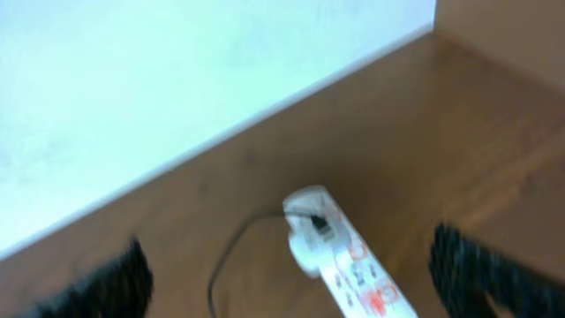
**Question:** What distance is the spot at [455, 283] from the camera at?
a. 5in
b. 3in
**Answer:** b

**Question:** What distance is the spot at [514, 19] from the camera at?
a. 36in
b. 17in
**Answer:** b

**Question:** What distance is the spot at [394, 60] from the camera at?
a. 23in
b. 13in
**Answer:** a

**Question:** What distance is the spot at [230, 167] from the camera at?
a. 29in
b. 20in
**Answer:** b

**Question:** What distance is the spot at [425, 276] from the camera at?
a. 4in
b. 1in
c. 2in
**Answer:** a

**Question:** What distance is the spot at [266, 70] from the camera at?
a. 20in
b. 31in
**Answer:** a

